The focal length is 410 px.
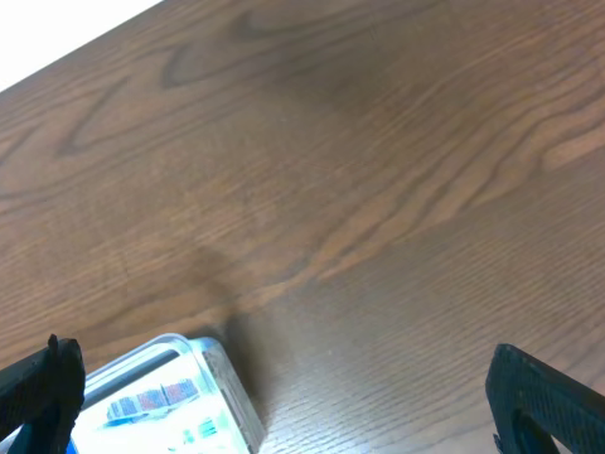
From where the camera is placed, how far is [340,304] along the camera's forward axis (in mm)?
372

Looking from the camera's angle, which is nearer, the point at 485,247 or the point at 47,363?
the point at 47,363

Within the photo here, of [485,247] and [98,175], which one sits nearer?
[485,247]

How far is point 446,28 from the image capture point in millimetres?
399

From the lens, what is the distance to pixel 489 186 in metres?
0.372

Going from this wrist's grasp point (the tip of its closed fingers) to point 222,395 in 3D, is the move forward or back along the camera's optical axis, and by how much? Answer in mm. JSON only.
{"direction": "forward", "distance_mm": 214}

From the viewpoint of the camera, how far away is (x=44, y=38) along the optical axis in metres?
0.414

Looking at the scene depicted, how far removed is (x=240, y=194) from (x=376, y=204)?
0.131 metres

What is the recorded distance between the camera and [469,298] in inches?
14.19

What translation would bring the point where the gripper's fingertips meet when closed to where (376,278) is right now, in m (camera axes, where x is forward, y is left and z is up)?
(0.278, -0.070, -0.012)

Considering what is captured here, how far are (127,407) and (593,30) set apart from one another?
1.765 ft

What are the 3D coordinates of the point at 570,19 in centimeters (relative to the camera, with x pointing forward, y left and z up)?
(38.6, -24.8, 19.3)

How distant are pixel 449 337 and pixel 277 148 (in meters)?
0.233

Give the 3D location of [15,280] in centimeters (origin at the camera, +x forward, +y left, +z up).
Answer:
(41.5, 30.2, -5.7)

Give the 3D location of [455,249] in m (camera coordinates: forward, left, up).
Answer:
(0.368, -0.135, -0.020)

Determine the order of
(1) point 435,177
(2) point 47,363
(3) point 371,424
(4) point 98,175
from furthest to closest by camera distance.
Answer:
(4) point 98,175 > (1) point 435,177 > (3) point 371,424 > (2) point 47,363

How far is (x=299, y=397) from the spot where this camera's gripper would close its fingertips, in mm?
295

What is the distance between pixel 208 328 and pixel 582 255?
1.102ft

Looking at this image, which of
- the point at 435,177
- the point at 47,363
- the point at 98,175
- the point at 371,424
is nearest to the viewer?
the point at 47,363

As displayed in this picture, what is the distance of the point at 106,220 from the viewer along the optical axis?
1.355 ft

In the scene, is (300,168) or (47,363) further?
(300,168)

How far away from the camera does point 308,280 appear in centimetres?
37.9

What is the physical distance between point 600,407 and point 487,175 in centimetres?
33.7

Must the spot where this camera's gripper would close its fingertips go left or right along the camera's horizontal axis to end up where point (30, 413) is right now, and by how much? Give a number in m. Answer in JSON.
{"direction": "left", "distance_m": 0.047}

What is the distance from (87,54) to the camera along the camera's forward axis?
1.455ft

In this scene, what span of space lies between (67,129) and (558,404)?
49.1 cm

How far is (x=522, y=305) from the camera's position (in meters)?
0.354
